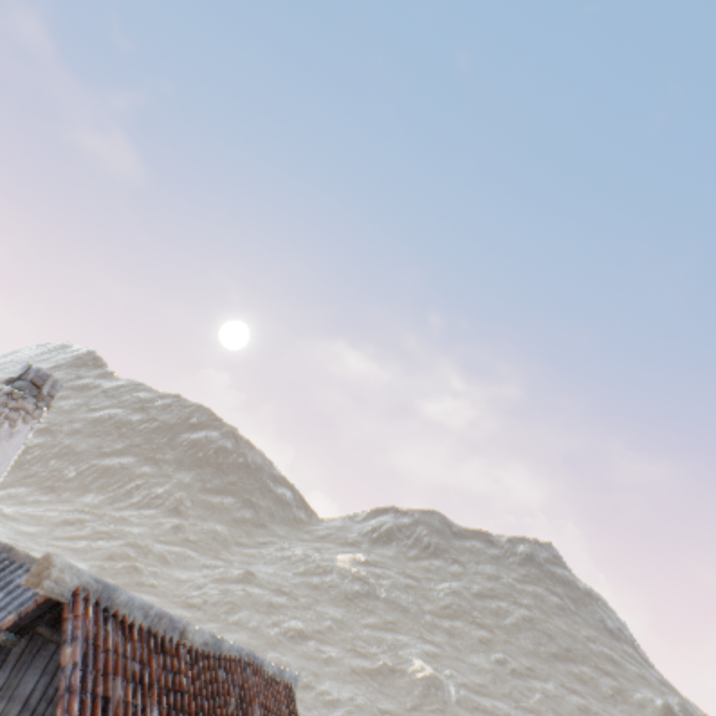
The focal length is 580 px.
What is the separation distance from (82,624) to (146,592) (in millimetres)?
62184

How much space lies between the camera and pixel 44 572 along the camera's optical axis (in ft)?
19.7

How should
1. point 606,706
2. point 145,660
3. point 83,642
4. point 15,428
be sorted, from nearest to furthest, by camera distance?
point 83,642 → point 145,660 → point 15,428 → point 606,706

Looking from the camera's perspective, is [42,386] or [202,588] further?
[202,588]

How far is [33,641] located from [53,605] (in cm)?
38

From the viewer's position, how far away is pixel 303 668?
56.0m

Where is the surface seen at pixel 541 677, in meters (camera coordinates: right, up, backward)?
(22.32, -37.60, -76.79)

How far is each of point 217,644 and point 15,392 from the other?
4798mm

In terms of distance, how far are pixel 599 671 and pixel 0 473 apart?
95.3 m

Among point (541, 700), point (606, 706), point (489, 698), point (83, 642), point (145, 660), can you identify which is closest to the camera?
point (83, 642)

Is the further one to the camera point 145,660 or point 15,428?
point 15,428

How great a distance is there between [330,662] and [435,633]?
23.2 meters

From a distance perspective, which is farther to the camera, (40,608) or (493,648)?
(493,648)

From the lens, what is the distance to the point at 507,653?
79156 mm

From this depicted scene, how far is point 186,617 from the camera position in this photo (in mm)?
59676

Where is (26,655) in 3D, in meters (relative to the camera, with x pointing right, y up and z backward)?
(-3.39, -2.94, -6.44)

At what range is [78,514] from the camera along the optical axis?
7930cm

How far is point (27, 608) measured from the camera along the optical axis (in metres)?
6.37

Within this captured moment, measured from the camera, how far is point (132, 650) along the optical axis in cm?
720

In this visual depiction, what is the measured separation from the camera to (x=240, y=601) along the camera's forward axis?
65811 millimetres

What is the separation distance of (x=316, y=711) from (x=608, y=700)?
154 ft

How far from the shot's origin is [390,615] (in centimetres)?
7841

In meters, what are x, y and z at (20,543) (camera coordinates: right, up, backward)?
(-34.75, -18.31, -63.23)
